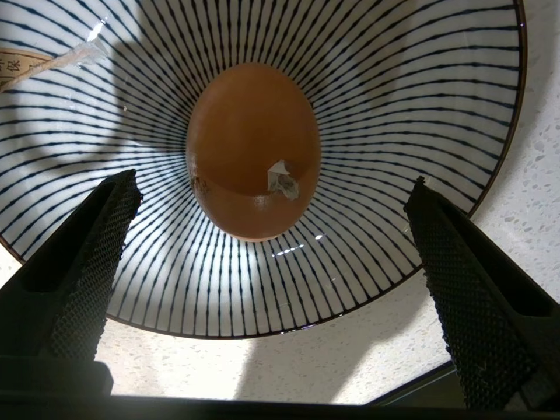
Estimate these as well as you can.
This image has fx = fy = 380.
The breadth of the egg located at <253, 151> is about 41 mm.
